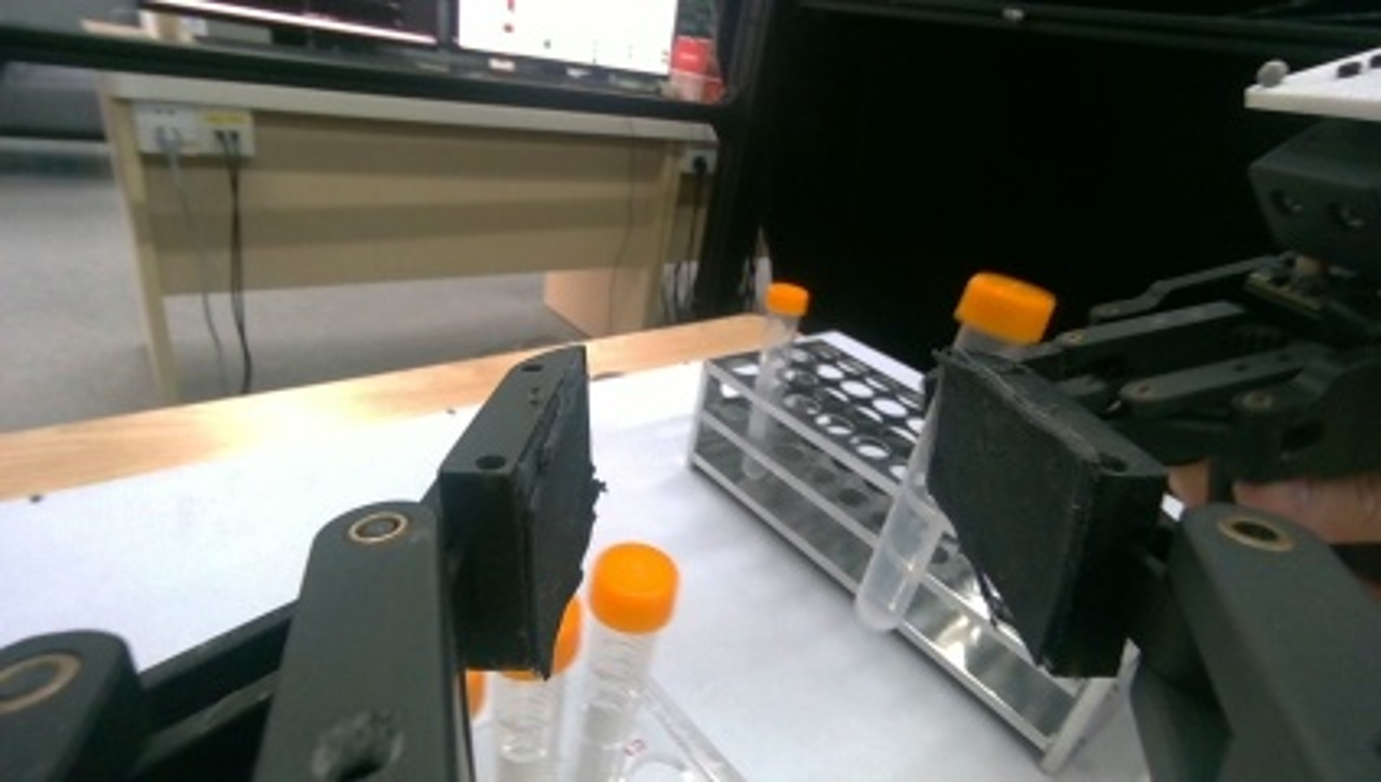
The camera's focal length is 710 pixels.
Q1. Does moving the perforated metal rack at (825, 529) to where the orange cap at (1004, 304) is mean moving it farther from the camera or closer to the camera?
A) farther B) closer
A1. B) closer

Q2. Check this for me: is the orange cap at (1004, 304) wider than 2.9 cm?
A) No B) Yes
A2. A) No

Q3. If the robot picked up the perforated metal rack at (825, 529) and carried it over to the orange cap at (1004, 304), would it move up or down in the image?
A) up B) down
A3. A) up

